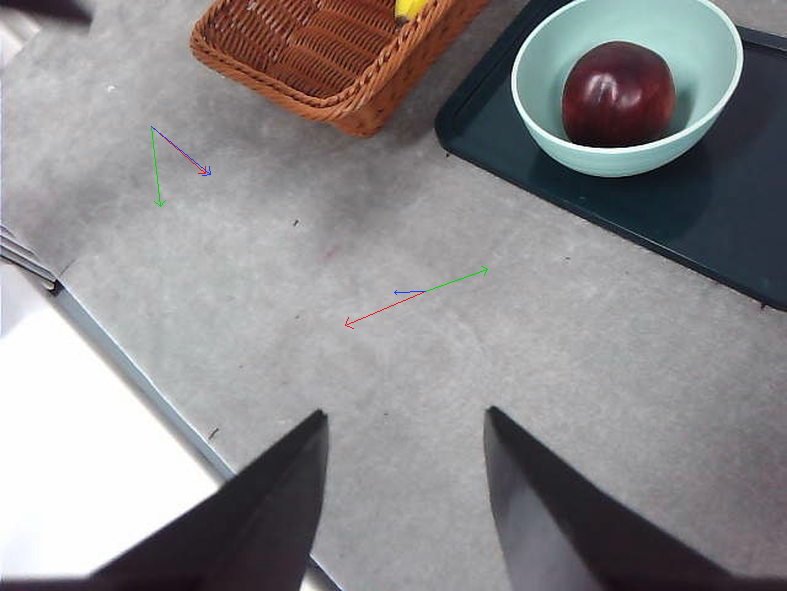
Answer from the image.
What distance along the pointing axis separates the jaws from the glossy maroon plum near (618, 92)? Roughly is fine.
~22 cm

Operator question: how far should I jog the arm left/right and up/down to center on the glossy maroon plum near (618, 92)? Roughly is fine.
right 12 cm; up 6 cm

